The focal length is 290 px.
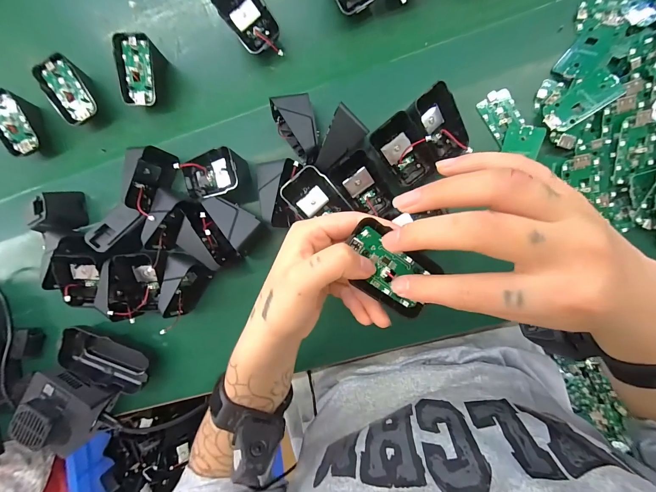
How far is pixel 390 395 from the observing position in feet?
1.00

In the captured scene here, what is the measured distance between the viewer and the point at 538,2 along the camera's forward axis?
0.29m

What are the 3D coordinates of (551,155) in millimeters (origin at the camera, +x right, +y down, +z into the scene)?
(223, -90, 292)

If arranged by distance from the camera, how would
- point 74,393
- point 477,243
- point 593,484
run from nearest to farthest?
point 477,243 → point 593,484 → point 74,393

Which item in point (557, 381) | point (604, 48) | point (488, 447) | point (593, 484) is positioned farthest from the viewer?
point (557, 381)

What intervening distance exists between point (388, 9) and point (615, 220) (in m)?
0.32

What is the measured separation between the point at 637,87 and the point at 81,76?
571 millimetres

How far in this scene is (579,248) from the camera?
12.5cm

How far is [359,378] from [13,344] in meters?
0.41

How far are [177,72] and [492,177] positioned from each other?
0.37 m

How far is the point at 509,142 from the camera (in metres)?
0.29

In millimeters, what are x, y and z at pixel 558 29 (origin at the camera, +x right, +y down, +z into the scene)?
(227, -213, 288)

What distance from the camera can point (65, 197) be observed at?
33.7cm

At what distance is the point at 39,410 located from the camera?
31.5 cm

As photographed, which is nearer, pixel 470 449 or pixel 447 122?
pixel 470 449

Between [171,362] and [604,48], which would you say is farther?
[171,362]

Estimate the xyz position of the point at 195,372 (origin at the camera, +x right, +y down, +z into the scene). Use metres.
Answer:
(-0.165, 0.157, 0.364)

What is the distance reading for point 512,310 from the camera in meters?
0.14

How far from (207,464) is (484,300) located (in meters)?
0.29

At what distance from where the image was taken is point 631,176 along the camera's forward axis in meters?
0.28

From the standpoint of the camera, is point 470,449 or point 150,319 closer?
point 470,449

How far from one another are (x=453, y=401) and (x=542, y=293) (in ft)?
0.56

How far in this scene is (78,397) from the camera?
0.32 metres
